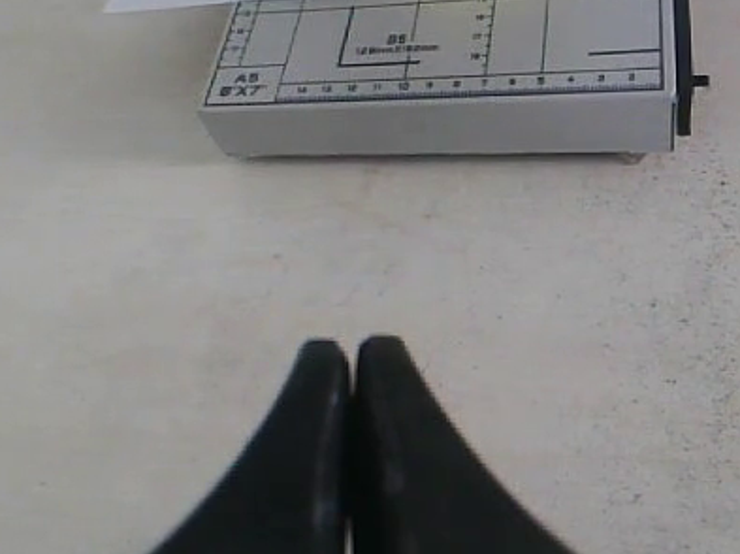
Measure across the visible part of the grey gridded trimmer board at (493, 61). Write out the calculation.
Actual size ≈ 17.6 cm
Edge pixels: (216, 65), (676, 60)
Size in the image = √((676 − 216)² + (65 − 60)²) = 460 px
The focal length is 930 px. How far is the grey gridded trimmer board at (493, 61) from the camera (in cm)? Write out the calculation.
Depth = focal length × actual size ÷ size in the image = 930 × 17.6 ÷ 460 = 35.6 cm
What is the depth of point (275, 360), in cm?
33.1
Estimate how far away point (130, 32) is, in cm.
46.6
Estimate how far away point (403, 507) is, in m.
0.079
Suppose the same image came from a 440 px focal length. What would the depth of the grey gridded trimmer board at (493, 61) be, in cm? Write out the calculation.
Depth = focal length × actual size ÷ size in the image = 440 × 17.6 ÷ 460 = 16.8 cm
